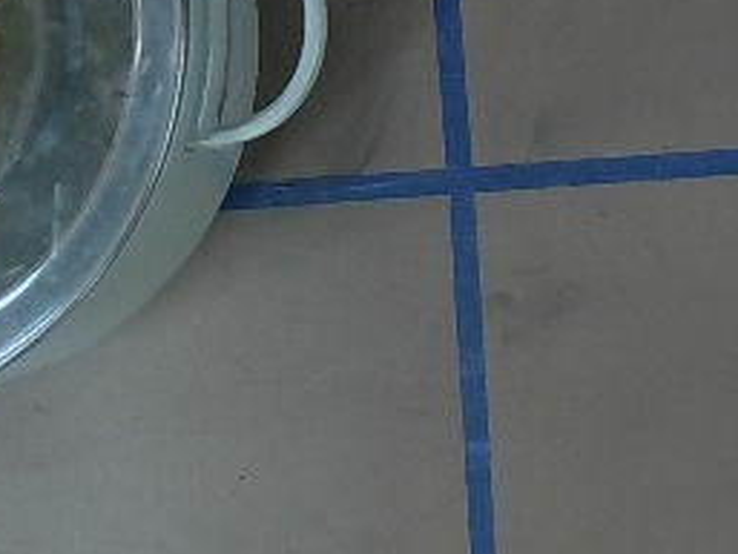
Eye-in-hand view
is the spot at <518, 483> behind the lid seen at <35, 153> depth-wise Answer: yes
How far from the lid seen at <35, 153> is the spot at <555, 483>, in metres? Answer: approximately 0.229 m
Tell me the distance from the viewpoint to the spot at <460, 400>. Answer in metres. Answer: approximately 0.513 m
Estimate the distance that separates the spot at <558, 500> and the spot at <403, 500>. Answer in metres. Answer: approximately 0.061 m
Depth of the spot at <555, 483> from the viewer, in metres? Answer: approximately 0.513 m
What's the depth of the spot at <558, 500> in this frame, in metres? Answer: approximately 0.514 m
Is it more than 0.39 m from the camera to the spot at <58, 363>? Answer: yes
